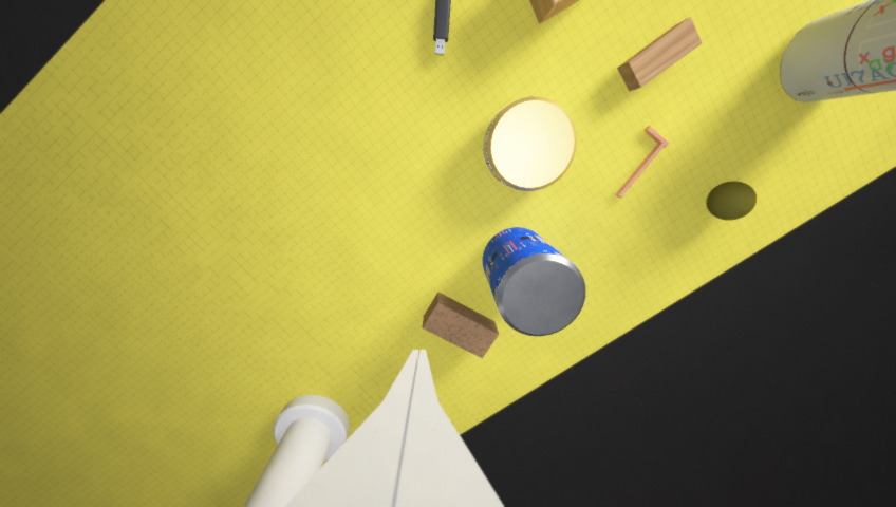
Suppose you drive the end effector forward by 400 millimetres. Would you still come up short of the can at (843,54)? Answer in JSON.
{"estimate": false}
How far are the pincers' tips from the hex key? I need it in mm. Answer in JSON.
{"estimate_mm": 330}
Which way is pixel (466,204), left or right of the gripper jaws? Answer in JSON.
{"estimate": "right"}
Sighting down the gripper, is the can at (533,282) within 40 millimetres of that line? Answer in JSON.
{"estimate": false}
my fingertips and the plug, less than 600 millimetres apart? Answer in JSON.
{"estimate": true}
